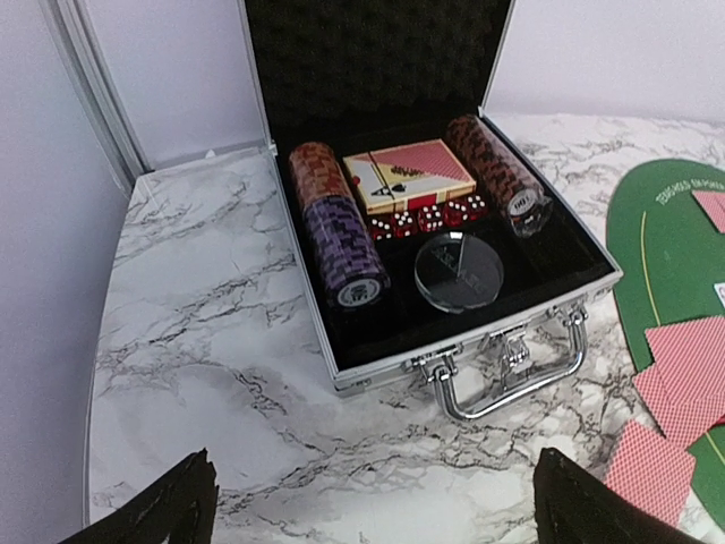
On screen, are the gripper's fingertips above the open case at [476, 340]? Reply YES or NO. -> NO
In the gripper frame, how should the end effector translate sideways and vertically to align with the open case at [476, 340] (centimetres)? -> 5.8cm right, 2.9cm down
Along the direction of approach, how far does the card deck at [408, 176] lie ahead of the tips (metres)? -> 0.234m
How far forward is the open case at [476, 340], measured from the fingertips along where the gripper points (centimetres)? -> 11.1cm
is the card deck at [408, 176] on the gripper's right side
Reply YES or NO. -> YES
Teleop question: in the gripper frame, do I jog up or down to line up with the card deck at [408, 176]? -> up
